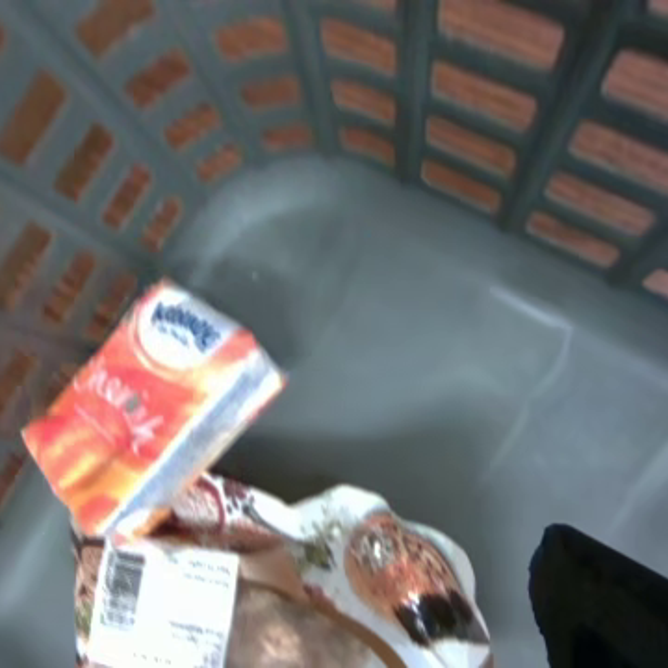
Query: To center the gripper on the orange Kleenex tissue pack at (171, 388), go left or right?
Result: Left, that's it.
Query: What's the approach distance from the fingertips to the orange Kleenex tissue pack at (171, 388)?
Result: Roughly 0.090 m ahead of the tips.
